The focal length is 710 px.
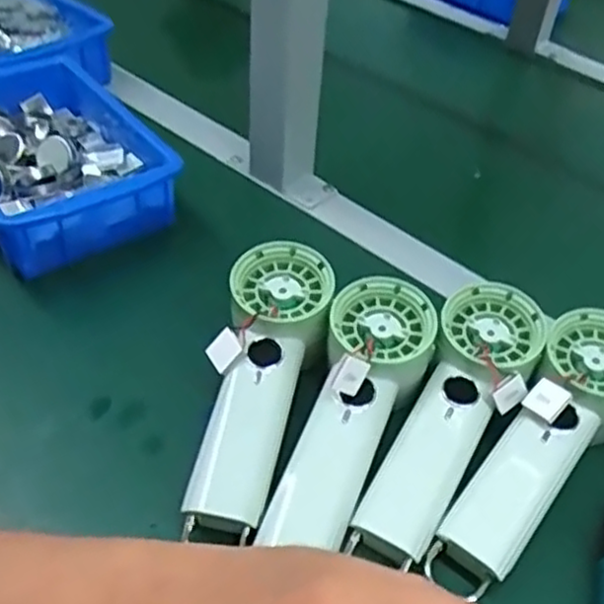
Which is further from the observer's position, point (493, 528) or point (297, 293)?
point (297, 293)

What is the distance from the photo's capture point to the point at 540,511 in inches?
14.73

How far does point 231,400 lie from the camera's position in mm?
398

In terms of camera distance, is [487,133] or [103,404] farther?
[487,133]

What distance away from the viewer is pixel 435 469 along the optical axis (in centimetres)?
38.2

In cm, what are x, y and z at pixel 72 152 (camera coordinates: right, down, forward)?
(-16.8, -11.0, 53.2)

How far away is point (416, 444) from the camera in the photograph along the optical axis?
392mm

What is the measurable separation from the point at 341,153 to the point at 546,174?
12.58 inches

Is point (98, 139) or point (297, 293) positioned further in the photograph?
point (98, 139)

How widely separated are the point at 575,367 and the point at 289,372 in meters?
0.17

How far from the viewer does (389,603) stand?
23.5 centimetres

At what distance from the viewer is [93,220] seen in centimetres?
50.0

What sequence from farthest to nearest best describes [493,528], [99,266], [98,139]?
[98,139] → [99,266] → [493,528]

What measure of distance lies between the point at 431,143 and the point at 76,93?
0.49m

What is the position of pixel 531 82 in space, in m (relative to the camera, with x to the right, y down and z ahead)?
(0.293, -0.280, 0.890)

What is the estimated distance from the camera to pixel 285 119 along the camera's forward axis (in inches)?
21.86

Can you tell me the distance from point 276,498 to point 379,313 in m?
0.13

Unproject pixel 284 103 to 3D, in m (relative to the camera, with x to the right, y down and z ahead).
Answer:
(-0.013, -0.153, 0.549)

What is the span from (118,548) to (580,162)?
0.90 m

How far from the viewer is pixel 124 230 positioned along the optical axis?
20.98 inches

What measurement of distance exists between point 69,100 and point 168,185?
183 millimetres

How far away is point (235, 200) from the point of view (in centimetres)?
60.7

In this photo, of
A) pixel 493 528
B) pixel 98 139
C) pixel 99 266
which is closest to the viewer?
pixel 493 528
